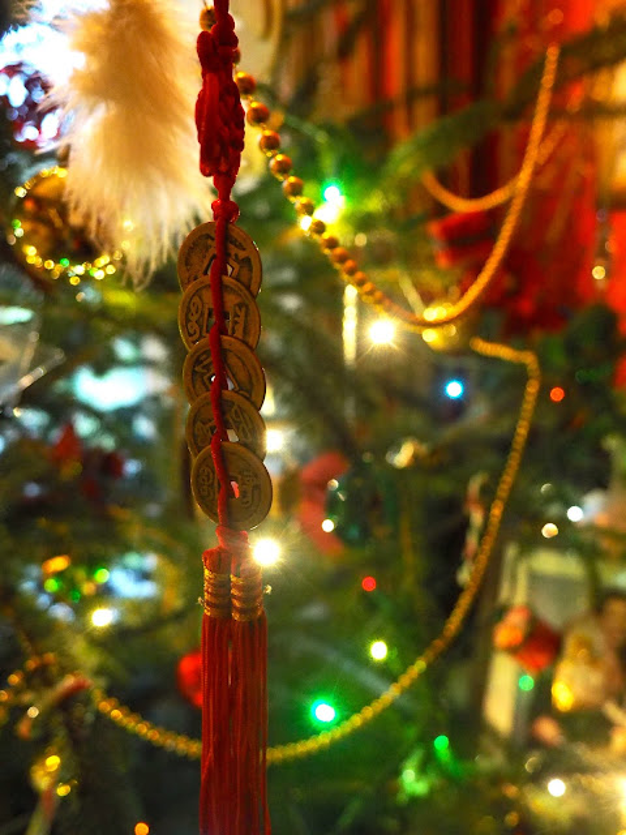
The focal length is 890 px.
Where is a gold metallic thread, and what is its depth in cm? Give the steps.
Position in the image: (217, 594)
Edges: (214, 572), (219, 617)
Apparent span = sqrt((219 - 214)**2 + (617 - 572)**2) = 45 px
Actual span ~ 1.3 cm
Depth = focal length * actual span / apparent span = 890 * 1.3 / 45 = 25.7 cm
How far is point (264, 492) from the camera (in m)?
0.243
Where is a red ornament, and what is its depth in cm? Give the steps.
Position in the image: (527, 639)
Edges: (502, 617), (552, 662)
Apparent span = sqrt((552 - 502)**2 + (662 - 617)**2) = 67 px
Actual span ~ 3.4 cm
Depth = focal length * actual span / apparent span = 890 * 3.4 / 67 = 45.2 cm
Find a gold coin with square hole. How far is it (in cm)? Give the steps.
Position in the image: (241, 482)
Edges: (201, 452), (264, 518)
Apparent span = sqrt((264 - 201)**2 + (518 - 452)**2) = 91 px
Actual span ~ 2.5 cm
Depth = focal length * actual span / apparent span = 890 * 2.5 / 91 = 24.5 cm
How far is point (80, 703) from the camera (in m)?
0.351
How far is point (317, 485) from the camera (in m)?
0.520
